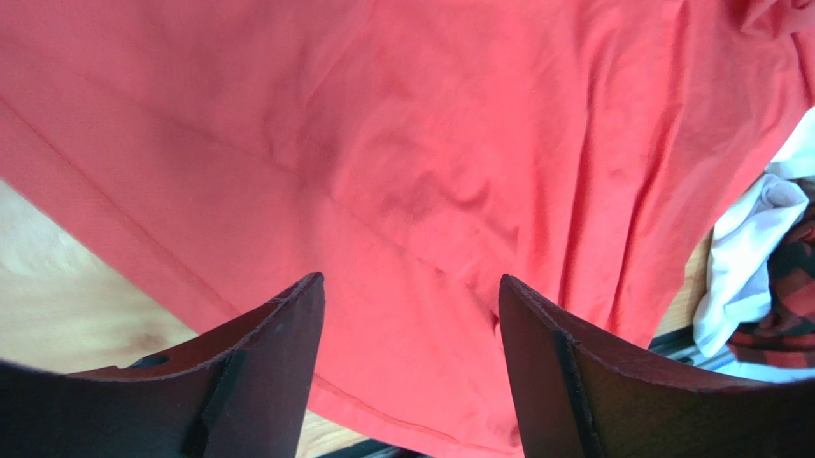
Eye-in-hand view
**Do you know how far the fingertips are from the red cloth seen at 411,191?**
0.118 m

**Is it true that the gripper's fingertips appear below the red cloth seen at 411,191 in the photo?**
yes

